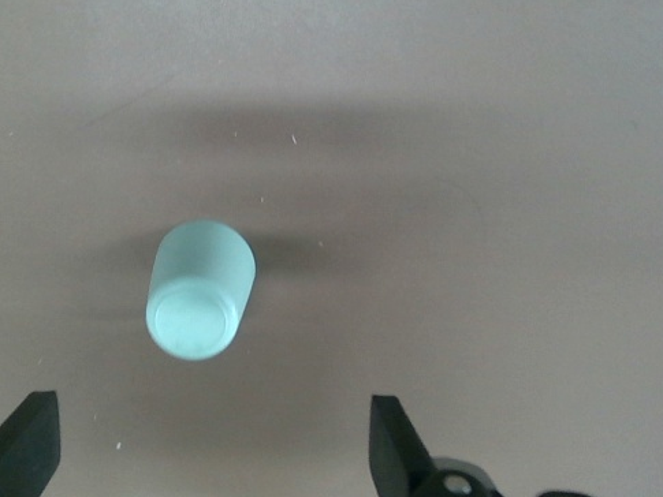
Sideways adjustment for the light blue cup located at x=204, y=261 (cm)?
1.9 cm to the left
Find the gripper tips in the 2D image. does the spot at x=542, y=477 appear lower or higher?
lower
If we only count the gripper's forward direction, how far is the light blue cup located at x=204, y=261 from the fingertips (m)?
0.169 m
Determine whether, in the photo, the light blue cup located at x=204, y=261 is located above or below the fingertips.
above
